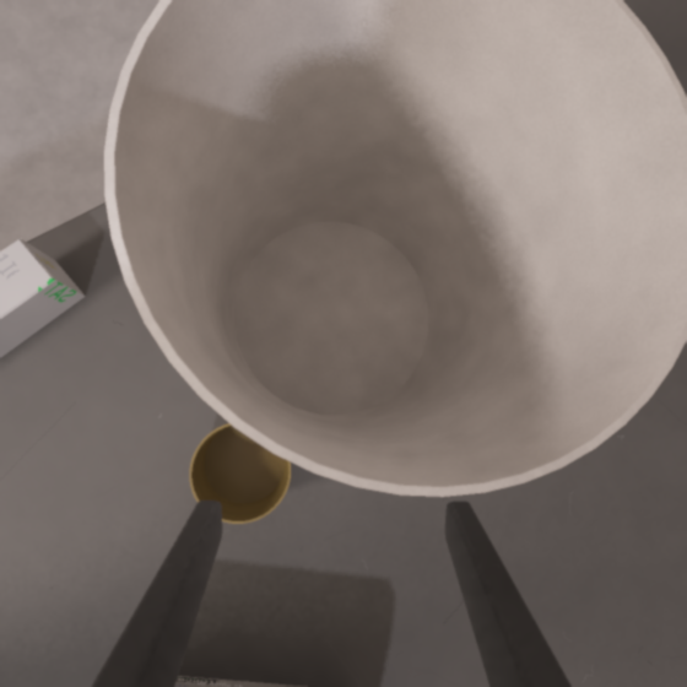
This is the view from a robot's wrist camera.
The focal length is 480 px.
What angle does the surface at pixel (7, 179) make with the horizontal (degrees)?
0°

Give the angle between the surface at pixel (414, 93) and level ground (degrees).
87°

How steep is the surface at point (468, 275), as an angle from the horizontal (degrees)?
87°

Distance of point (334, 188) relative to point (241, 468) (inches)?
6.2 inches

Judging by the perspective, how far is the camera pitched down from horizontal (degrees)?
79°

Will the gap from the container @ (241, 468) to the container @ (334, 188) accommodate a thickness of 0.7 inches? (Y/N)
N

